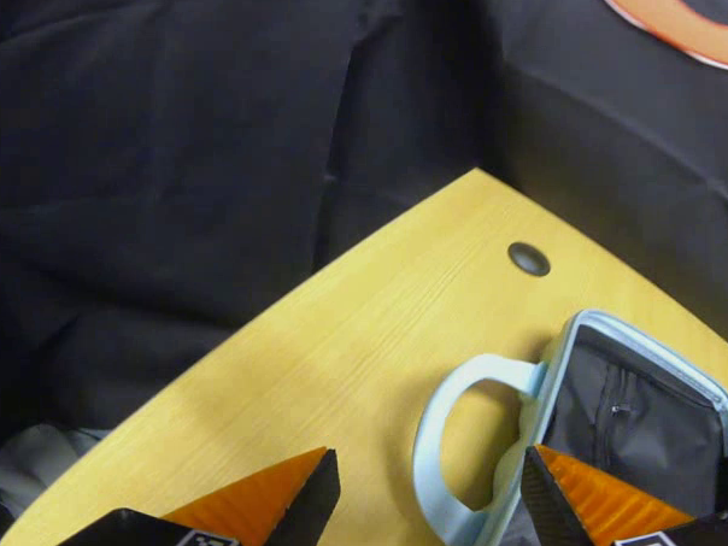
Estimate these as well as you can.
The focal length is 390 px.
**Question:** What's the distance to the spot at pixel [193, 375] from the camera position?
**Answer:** 0.216 metres

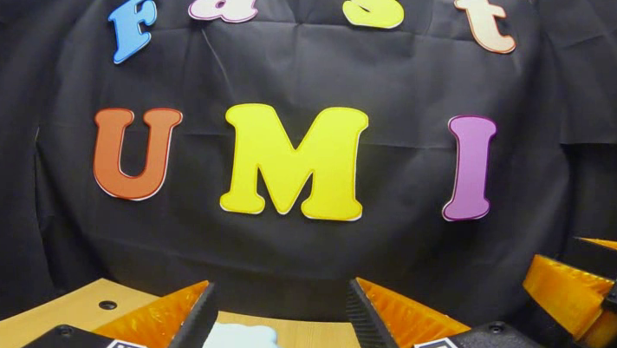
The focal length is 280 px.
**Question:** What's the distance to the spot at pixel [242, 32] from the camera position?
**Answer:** 0.638 metres

